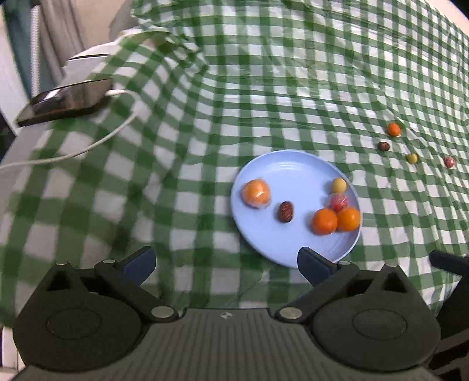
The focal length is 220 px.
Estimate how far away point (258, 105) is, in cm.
45.6
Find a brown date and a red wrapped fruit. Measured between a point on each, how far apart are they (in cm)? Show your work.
Brown date: at (285, 211), depth ≈ 29.1 cm
Red wrapped fruit: at (338, 203), depth ≈ 29.2 cm
Offset across the image ≈ 8.5 cm
Depth offset = 29.2 - 29.1 = 0.1 cm
Total distance = √(offset across the image² + depth offset²) = √(8.5² + 0.1²) = 8.5 cm
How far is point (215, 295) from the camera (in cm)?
23.4
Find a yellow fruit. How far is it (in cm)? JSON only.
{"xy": [411, 158], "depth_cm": 36.1}
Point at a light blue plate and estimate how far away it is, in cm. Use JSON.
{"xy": [281, 167], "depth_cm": 34.7}
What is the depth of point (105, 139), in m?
0.188
